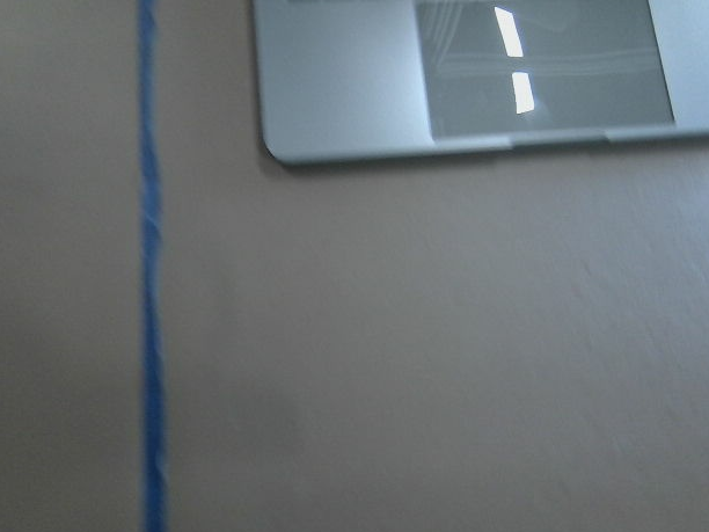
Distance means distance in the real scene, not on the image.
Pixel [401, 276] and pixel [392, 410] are 6.6 centimetres apart.
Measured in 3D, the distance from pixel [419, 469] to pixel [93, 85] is 25.3 centimetres.
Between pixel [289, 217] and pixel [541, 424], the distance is 16.2 centimetres.
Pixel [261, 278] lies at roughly 26.5 centimetres from the camera.
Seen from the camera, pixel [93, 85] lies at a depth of 27.6 centimetres.
